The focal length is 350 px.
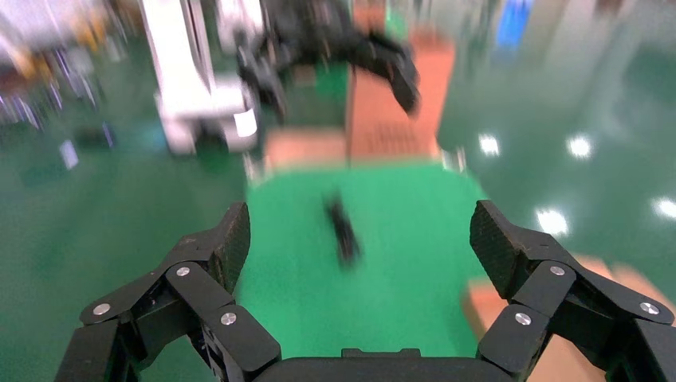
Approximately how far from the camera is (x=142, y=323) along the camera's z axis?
88 millimetres

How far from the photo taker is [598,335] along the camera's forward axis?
0.092 metres

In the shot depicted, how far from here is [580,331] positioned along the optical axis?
9.5 centimetres
